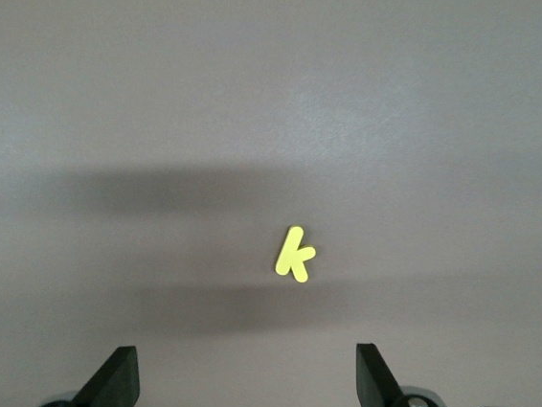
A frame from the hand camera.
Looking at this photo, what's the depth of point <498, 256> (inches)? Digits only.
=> 9.7
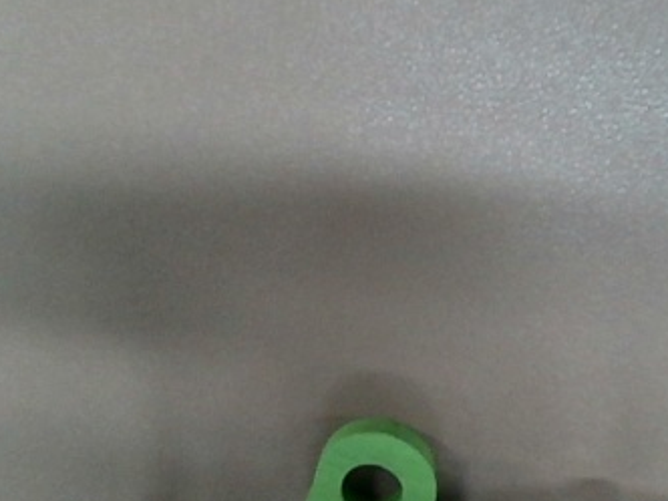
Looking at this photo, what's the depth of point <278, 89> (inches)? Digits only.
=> 5.9
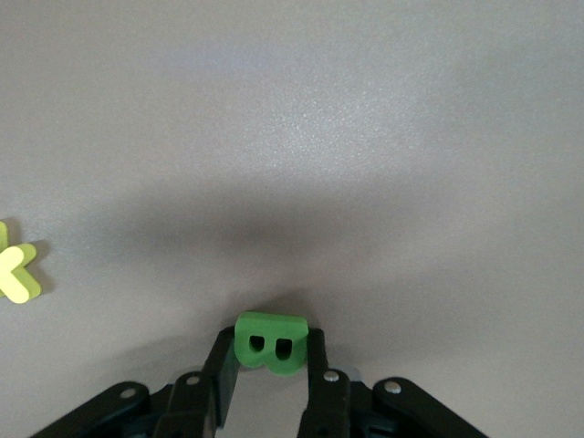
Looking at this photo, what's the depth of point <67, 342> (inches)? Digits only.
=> 6.1
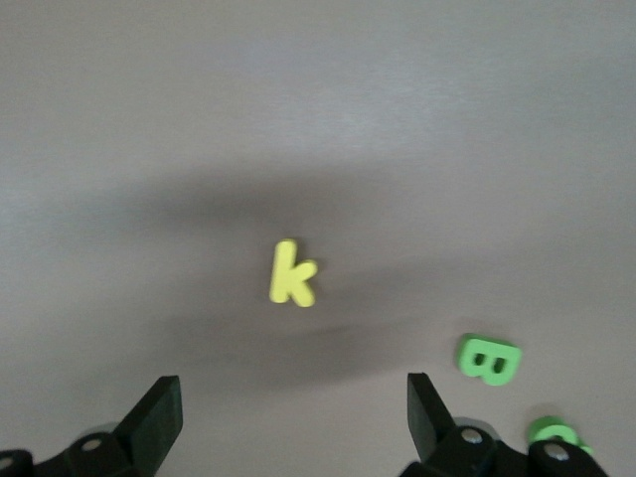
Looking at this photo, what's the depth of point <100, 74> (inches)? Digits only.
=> 7.3
